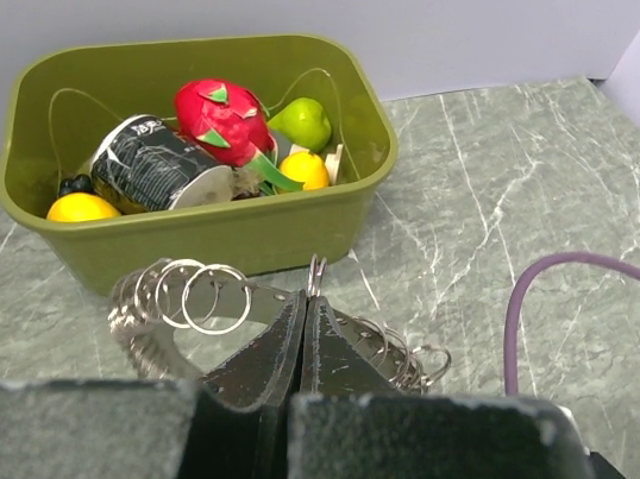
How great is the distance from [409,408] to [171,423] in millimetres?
17

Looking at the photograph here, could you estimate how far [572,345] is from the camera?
21.61 inches

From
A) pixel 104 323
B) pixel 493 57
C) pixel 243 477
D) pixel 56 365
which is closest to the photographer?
pixel 243 477

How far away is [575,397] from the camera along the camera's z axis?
20.07 inches

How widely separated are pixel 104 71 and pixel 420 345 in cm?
49.9

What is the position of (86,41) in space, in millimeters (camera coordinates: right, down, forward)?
(-287, -244, 577)

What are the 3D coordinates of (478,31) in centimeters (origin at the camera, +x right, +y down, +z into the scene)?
(25.7, -33.7, 75.0)

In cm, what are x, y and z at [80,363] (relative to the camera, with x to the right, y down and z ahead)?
(-25.4, 13.1, 49.3)

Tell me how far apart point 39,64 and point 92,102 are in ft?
0.248

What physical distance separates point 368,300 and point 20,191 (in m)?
0.386

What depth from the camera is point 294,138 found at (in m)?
0.628

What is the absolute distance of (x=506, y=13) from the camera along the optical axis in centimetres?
73.7

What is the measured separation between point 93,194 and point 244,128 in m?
0.174

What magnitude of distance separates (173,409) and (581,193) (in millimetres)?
795

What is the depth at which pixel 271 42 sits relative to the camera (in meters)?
0.590

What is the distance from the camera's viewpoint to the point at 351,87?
58.0 cm

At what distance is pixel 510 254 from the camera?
62.5 cm

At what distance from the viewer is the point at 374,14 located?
673 millimetres

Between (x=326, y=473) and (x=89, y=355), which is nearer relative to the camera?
(x=326, y=473)

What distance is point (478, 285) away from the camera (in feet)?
1.939

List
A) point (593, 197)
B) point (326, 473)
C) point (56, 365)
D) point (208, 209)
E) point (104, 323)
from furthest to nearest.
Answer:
point (593, 197)
point (104, 323)
point (56, 365)
point (208, 209)
point (326, 473)

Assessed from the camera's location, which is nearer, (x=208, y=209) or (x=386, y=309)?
(x=208, y=209)

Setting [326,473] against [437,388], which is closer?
[326,473]
